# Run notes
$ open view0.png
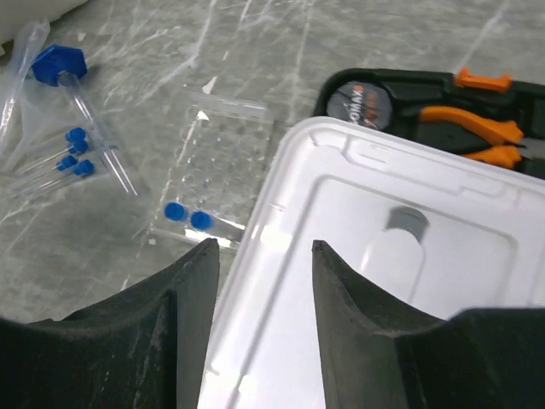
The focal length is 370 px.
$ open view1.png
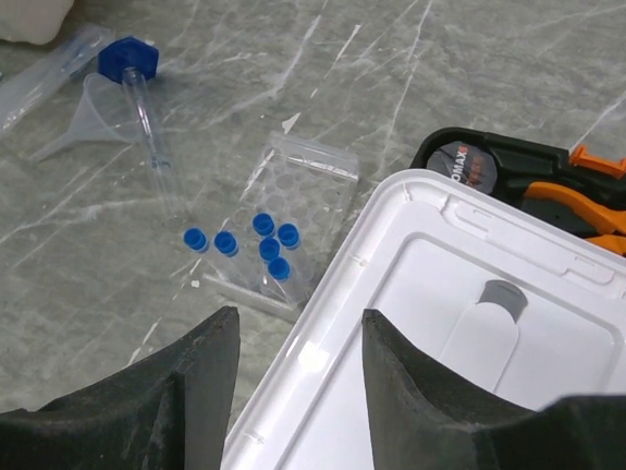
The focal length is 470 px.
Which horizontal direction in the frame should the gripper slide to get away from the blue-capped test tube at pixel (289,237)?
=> right
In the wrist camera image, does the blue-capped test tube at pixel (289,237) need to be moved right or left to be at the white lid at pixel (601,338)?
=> right
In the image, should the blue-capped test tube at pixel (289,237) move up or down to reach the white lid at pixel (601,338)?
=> down
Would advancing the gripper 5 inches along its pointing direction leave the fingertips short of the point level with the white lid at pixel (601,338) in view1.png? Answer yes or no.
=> no
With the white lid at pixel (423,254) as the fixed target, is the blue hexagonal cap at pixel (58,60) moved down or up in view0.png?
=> down
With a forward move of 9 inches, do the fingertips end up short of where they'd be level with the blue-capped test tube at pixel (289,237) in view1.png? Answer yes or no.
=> no
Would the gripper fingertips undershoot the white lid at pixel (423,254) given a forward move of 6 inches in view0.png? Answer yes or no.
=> no
